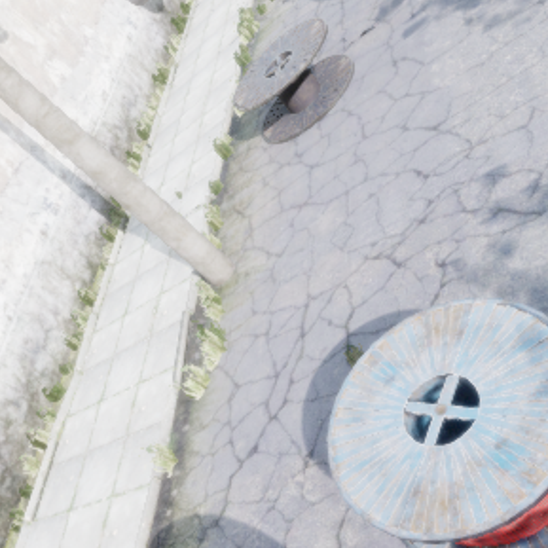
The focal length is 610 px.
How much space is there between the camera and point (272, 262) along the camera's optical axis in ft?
30.6

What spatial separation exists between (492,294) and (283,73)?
20.9 ft

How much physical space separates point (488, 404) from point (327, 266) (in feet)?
13.4

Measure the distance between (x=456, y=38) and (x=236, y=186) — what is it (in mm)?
4370

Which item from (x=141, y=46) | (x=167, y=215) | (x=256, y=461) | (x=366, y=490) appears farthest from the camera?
(x=141, y=46)

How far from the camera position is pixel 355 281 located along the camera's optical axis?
25.6ft

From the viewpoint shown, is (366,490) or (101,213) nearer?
(366,490)

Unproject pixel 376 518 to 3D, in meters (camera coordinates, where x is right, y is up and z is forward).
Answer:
(0.78, -1.88, 4.48)

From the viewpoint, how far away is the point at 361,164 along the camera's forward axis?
939cm

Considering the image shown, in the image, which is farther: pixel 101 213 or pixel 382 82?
pixel 101 213

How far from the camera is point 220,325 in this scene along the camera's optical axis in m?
9.19

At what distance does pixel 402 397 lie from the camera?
16.6 feet

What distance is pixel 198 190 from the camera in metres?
12.8

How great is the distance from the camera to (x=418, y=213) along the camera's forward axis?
7.84 meters

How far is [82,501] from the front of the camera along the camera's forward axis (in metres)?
8.70

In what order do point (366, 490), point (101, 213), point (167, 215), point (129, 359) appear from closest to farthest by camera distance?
point (366, 490)
point (167, 215)
point (129, 359)
point (101, 213)

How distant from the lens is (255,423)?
7336 millimetres

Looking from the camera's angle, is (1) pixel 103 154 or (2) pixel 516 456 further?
(1) pixel 103 154

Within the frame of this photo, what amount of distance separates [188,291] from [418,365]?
18.8ft

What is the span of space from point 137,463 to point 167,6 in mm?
18693

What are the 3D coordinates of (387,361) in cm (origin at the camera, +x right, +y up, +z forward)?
(100, -80, 539)

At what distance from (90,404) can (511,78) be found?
26.7 feet

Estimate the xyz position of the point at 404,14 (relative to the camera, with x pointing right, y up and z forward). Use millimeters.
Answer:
(2234, 4433, 11424)
